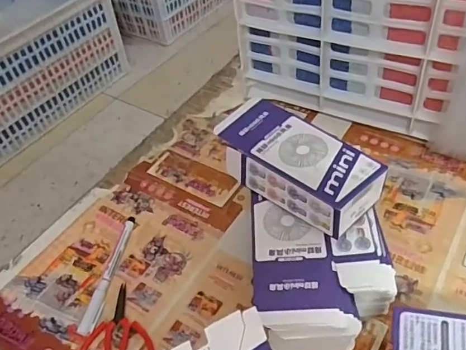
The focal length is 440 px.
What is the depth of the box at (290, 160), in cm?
49.2
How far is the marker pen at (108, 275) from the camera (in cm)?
48.6
